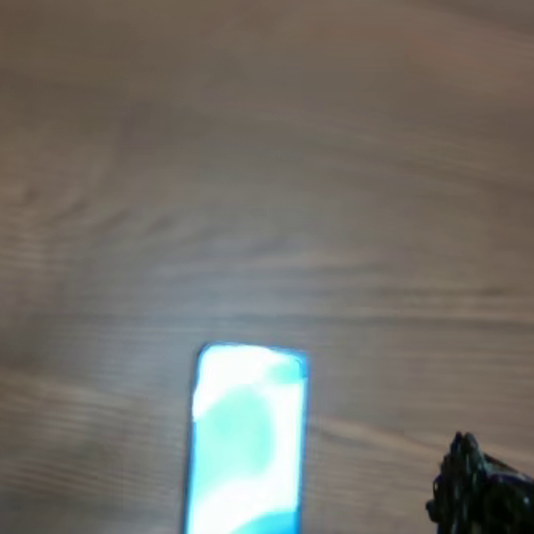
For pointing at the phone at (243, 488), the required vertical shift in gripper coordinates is down.
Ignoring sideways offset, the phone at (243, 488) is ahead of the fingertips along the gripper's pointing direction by 7 in.
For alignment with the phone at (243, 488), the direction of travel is right.
